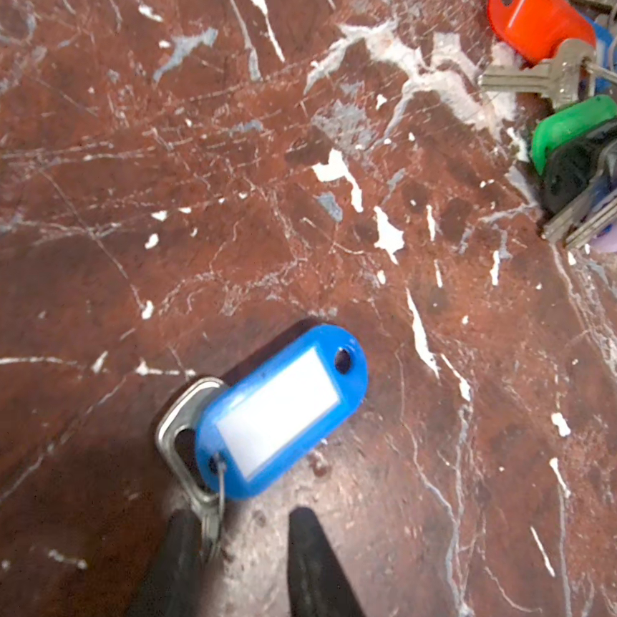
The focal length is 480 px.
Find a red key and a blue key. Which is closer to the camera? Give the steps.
Red key: pixel (534, 17), depth ≈ 16.5 cm
Blue key: pixel (280, 411), depth ≈ 11.2 cm
Comparison: 11.2 < 16.5
Closer: blue key
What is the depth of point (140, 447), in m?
0.10
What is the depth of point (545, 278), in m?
0.16
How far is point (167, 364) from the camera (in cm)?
10.9
